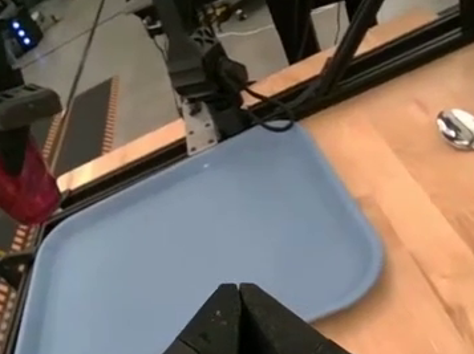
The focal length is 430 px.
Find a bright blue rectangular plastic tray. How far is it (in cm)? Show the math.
Position in the image: (244, 216)
Edges: (23, 317), (352, 199)
Size in pixels = √((352 − 23)² + (317 − 199)²) = 350 px
Physical size ≈ 45.4 cm
Distance = focal length × physical size ÷ size in pixels = 430 × 45.4 ÷ 350 = 55.8 cm
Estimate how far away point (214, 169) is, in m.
0.666
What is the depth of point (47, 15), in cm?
583.8
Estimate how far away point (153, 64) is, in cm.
370.1
